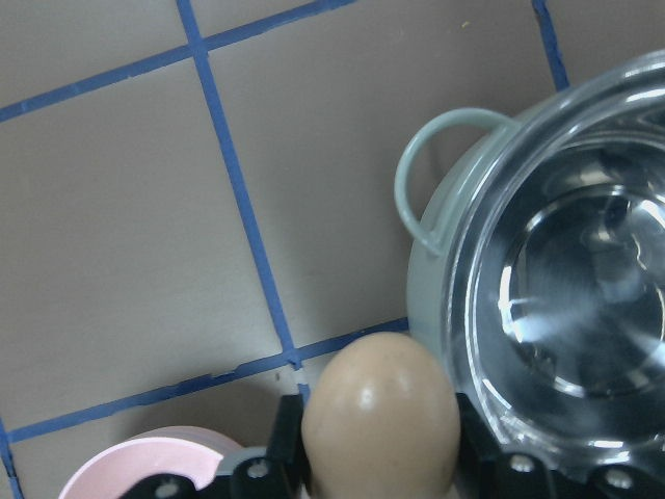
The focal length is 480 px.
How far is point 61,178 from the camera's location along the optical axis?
35.8 centimetres

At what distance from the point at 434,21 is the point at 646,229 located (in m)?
0.196

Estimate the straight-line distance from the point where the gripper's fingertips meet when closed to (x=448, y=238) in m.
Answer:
0.096

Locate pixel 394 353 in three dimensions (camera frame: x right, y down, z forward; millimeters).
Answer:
(16, 29, 134)

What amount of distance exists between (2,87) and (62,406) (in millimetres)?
245

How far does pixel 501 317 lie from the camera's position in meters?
0.307

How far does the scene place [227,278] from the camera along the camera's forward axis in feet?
1.163

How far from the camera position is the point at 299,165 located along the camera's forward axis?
0.348 metres

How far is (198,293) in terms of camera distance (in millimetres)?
356

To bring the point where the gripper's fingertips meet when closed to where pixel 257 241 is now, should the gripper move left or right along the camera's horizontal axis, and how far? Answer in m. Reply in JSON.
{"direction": "left", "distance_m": 0.070}

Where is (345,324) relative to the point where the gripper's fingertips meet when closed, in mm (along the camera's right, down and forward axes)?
(-6, -3, 190)

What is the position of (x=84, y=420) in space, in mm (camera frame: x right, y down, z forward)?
(-192, 131, 365)

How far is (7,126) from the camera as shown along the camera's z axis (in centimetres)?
35.9

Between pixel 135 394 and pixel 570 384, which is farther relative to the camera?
pixel 135 394

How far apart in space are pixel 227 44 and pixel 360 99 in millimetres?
104

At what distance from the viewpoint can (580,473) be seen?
270 mm

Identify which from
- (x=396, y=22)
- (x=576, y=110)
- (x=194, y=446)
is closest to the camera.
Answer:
(x=576, y=110)

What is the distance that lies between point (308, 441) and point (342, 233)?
0.227 metres

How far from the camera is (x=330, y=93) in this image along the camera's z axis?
34.4 centimetres

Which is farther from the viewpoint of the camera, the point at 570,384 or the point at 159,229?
the point at 159,229

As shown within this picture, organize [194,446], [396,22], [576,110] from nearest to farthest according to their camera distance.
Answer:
1. [576,110]
2. [194,446]
3. [396,22]

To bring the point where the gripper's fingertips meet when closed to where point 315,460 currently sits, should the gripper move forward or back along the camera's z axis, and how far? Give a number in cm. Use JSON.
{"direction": "back", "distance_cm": 3.4}

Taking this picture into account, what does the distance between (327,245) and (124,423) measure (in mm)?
205

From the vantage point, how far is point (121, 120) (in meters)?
0.354

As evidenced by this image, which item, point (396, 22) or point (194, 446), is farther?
point (396, 22)

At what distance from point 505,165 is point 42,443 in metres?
0.387

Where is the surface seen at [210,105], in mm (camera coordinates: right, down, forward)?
(-92, -104, 349)
